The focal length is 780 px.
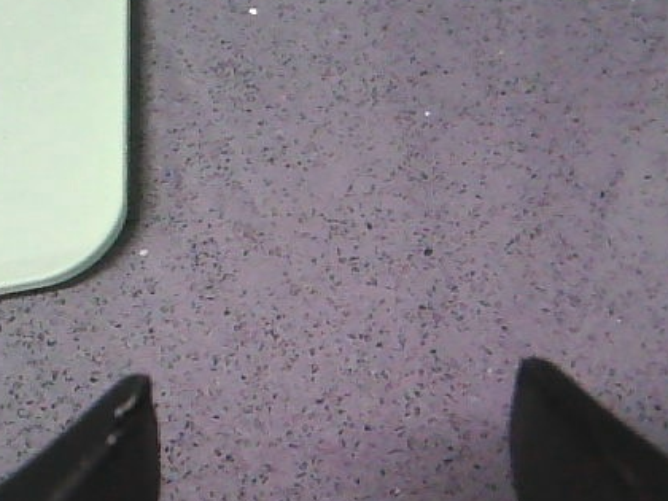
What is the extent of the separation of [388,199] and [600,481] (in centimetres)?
24.6

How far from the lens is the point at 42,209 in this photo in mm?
341

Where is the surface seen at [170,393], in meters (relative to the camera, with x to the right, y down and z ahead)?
(-0.061, 0.053, 0.294)

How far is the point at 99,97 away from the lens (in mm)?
370

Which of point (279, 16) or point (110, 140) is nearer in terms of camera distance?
point (110, 140)

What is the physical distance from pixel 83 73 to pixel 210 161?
3.48 inches

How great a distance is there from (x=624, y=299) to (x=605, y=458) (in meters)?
0.22

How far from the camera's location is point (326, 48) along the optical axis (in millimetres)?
374

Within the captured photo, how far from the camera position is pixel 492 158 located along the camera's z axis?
0.33 metres

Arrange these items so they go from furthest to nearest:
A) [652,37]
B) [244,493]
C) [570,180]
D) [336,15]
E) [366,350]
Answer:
[336,15]
[652,37]
[570,180]
[366,350]
[244,493]

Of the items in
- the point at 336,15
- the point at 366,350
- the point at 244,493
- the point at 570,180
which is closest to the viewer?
the point at 244,493

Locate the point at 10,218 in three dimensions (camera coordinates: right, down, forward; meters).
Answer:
(-0.141, -0.014, 0.341)

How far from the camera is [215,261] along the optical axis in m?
0.32

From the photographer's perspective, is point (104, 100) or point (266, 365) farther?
point (104, 100)

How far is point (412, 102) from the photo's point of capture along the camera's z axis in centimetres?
35.0

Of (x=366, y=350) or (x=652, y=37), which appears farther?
(x=652, y=37)

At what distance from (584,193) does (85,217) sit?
208 millimetres

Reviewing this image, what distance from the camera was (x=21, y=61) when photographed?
0.39m

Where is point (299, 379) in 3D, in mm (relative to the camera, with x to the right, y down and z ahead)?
(-13, 47, 291)

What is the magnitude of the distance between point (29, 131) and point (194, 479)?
18.7cm

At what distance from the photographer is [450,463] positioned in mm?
270

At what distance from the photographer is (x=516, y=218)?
314 millimetres

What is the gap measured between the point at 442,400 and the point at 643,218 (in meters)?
0.11
